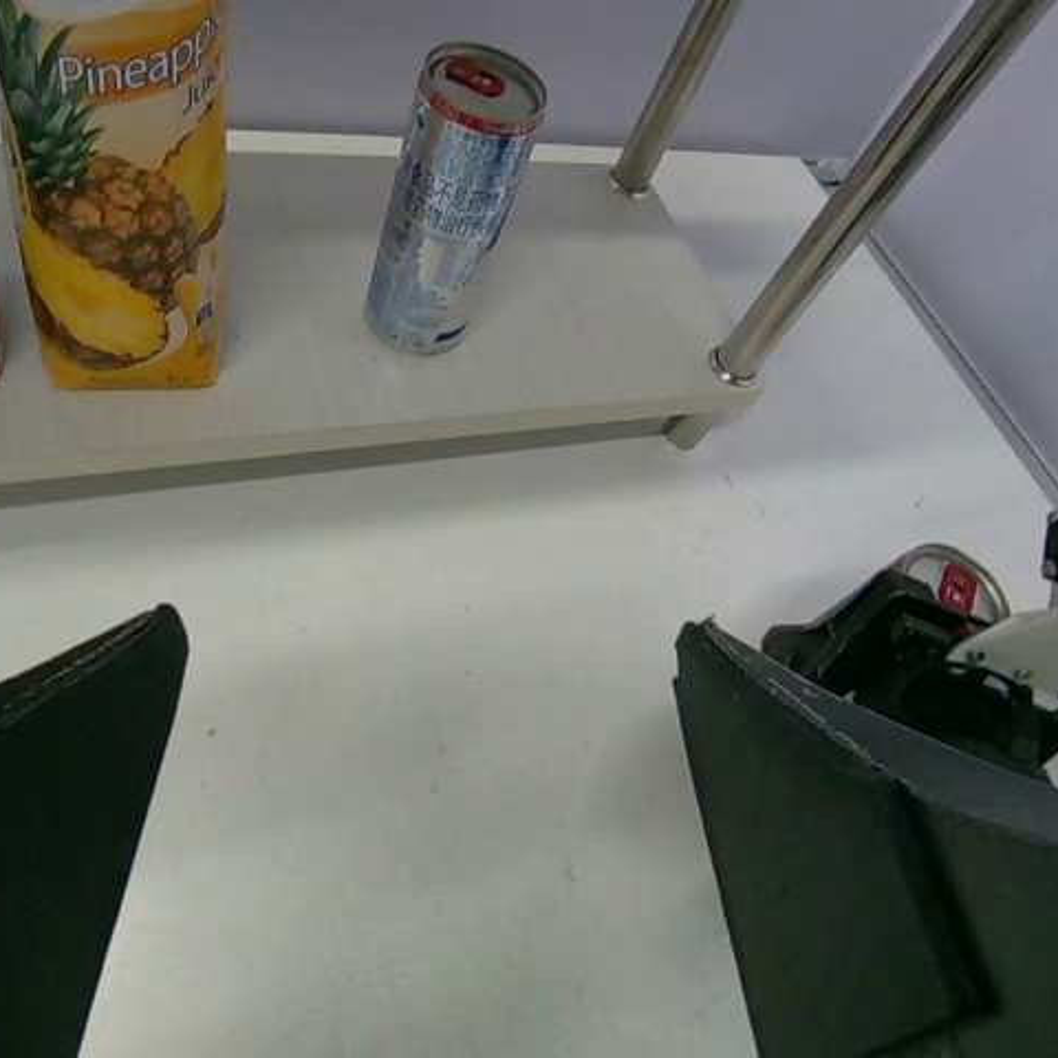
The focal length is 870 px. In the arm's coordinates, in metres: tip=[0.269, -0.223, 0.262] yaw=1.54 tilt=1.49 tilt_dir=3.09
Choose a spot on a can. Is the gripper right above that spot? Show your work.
Can: pixel (452, 199)
Where the gripper would land: (266, 912)
Gap right in the picture ≈ 0.021 m
Gap up in the picture ≈ 0.249 m
Picture right, in the arm's axes = (cos(yaw), sin(yaw)) = (cos(1.54), sin(1.54)) = (0.031, 1.000)
Picture up, in the arm's axes = (-sin(yaw), cos(yaw)) = (-1.000, 0.031)
Move = gap right × picture right + gap up × picture up = 0.021 × (0.031, 1.000) + 0.249 × (-1.000, 0.031) = (-0.248, 0.029) m
New position = tip + move = (0.269, -0.223) + (-0.248, 0.029) = (0.021, -0.194) m
Length of the move = √((-0.248)² + 0.029²) = 0.250 m
Lined up (within 0.02 m)? 0.250 ≥ 0.02, so no
